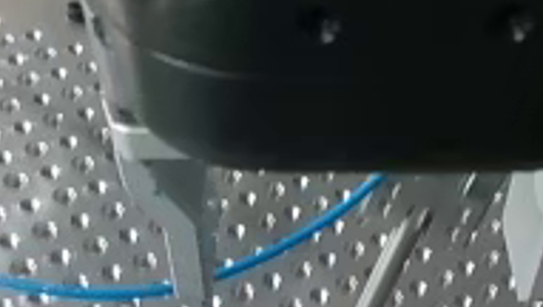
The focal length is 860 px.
Range to the point at (345, 197)?
Options: 38.0 cm | 19.3 cm
Answer:
38.0 cm
Work out how far the point at (75, 180) is from the camera's viewpoint.
Options: 36.2 cm | 17.2 cm | 76.3 cm
Answer:
36.2 cm
Give me the range from the camera to the point at (439, 279).
Options: 36.6 cm | 51.7 cm
Answer:
36.6 cm
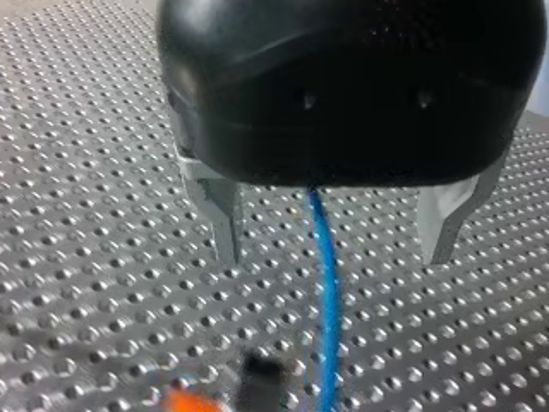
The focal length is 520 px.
Range to the point at (115, 151)?
Options: 8.5 cm | 38.4 cm | 18.0 cm | 82.0 cm
Answer:
38.4 cm
Work out how far the point at (0, 117) is from the camera's viewpoint.
Options: 68.2 cm | 22.3 cm | 39.0 cm | 119.3 cm
Answer:
39.0 cm
Give me the range from the camera to the point at (79, 189).
Options: 19.3 cm | 34.2 cm
Answer:
34.2 cm
